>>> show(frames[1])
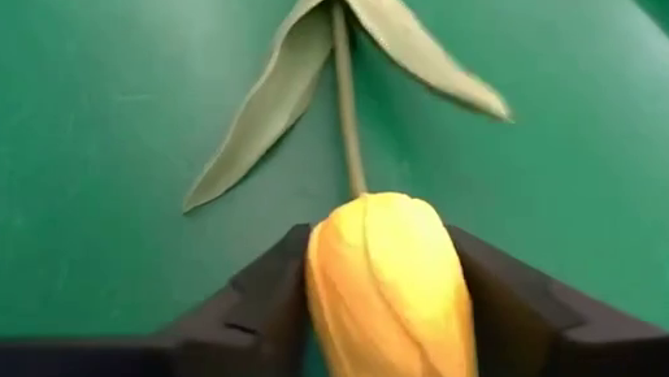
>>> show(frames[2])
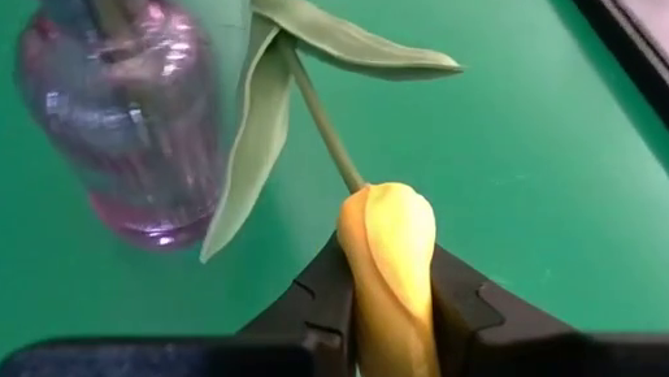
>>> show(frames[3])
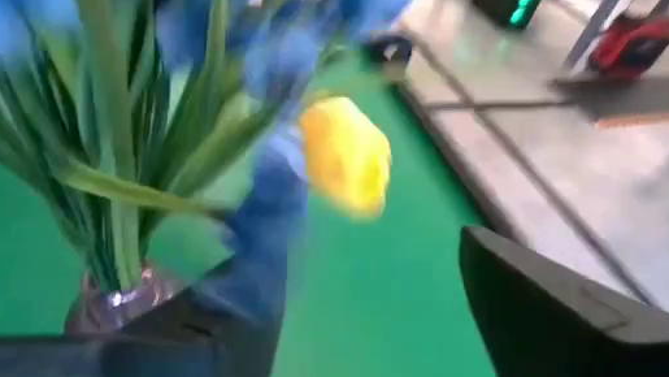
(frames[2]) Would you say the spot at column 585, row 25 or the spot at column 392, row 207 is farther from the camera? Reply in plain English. Checking the spot at column 585, row 25 against the spot at column 392, row 207, the farther from the camera turns out to be the spot at column 585, row 25.
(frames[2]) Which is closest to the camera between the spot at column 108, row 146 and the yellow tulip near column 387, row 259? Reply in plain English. Comparing the spot at column 108, row 146 and the yellow tulip near column 387, row 259, the smaller distance from the camera belongs to the yellow tulip near column 387, row 259.
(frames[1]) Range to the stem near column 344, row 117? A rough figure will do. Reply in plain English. The camera sees the stem near column 344, row 117 at a depth of 130 mm.
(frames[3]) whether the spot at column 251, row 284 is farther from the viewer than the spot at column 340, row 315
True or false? false
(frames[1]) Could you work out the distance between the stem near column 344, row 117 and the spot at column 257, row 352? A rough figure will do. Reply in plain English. The stem near column 344, row 117 and the spot at column 257, row 352 are 82 mm apart.
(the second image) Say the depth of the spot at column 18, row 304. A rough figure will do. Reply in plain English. The camera sees the spot at column 18, row 304 at a depth of 178 mm.
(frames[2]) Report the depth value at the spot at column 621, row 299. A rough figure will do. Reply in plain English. The distance from the camera to the spot at column 621, row 299 is 224 mm.
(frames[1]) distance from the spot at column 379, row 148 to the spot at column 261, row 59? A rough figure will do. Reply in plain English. The estimated distance from the spot at column 261, row 59 to the spot at column 379, row 148 is 51 mm.
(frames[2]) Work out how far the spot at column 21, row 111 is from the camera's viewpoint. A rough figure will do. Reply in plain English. The spot at column 21, row 111 appears at a camera distance of 223 mm.
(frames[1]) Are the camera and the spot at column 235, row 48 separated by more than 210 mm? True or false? false
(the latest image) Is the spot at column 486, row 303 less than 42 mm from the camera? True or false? false
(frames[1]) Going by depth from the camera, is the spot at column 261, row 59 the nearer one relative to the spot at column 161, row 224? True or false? false
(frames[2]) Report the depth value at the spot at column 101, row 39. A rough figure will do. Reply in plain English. The spot at column 101, row 39 is at a depth of 112 mm.
